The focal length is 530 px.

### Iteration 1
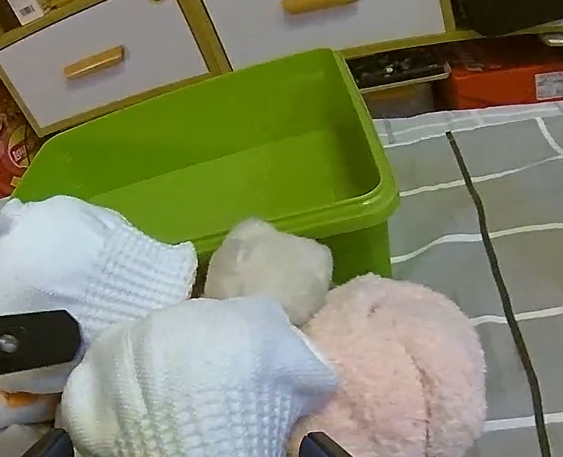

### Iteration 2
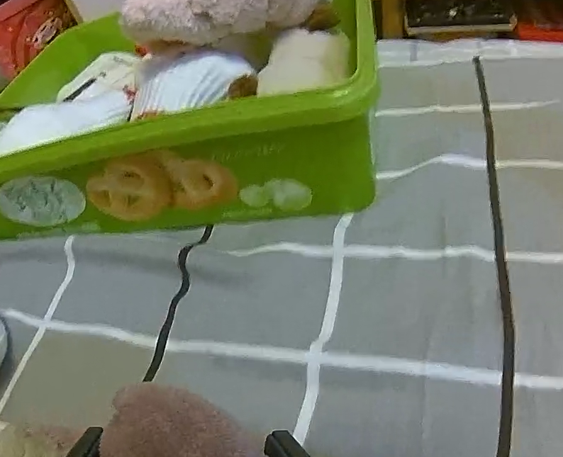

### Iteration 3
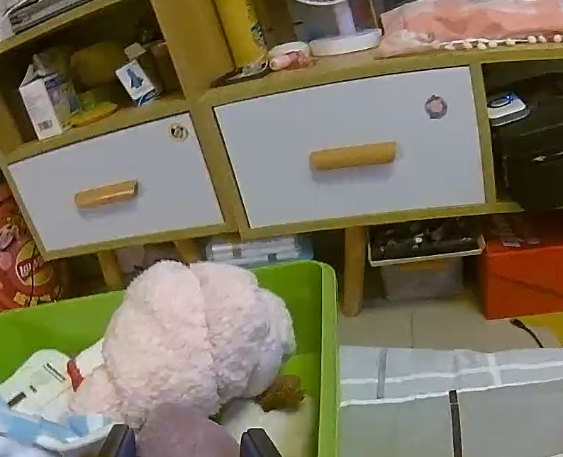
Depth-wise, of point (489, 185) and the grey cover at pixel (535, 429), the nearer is the grey cover at pixel (535, 429).
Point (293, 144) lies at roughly 76 centimetres from the camera.
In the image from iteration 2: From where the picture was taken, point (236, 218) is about 26 centimetres away.
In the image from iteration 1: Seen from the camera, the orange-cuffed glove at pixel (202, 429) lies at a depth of 11 centimetres.
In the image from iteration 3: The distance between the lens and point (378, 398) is 29 centimetres.
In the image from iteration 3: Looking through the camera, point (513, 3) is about 69 centimetres away.
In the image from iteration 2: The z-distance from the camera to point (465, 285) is 20 centimetres.
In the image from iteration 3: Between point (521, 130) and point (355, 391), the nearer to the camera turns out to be point (355, 391).
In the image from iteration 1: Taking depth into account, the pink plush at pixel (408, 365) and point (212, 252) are 11 centimetres apart.
